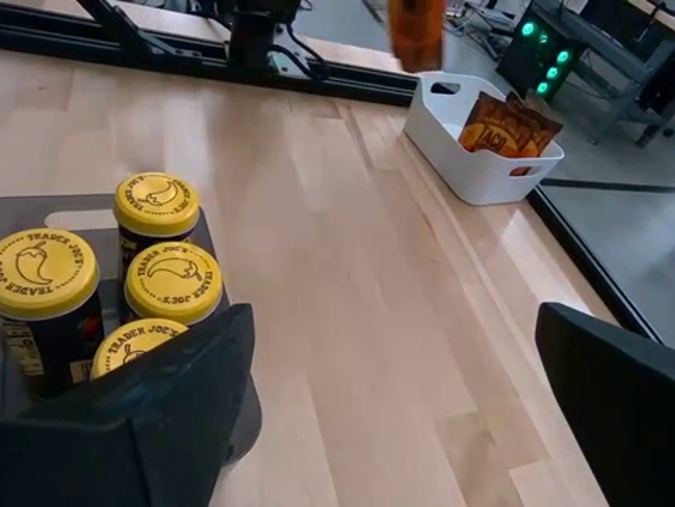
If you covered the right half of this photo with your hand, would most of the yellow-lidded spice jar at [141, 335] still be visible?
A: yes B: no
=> A
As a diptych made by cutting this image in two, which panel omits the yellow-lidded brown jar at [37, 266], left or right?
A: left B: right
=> B
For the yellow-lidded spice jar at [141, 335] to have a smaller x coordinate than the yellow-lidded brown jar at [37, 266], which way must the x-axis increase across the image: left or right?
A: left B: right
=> A
